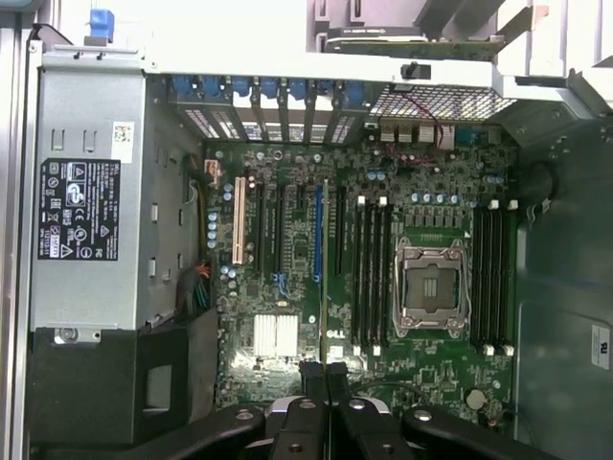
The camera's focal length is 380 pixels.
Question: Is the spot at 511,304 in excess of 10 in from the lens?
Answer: yep

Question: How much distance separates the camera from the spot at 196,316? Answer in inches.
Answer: 11.9 in

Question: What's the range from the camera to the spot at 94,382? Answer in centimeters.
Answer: 23.3 cm

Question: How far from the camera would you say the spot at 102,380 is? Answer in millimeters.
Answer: 233 mm

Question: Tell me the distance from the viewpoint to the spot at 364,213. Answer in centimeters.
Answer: 38.5 cm

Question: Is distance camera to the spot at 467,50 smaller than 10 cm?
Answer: nope

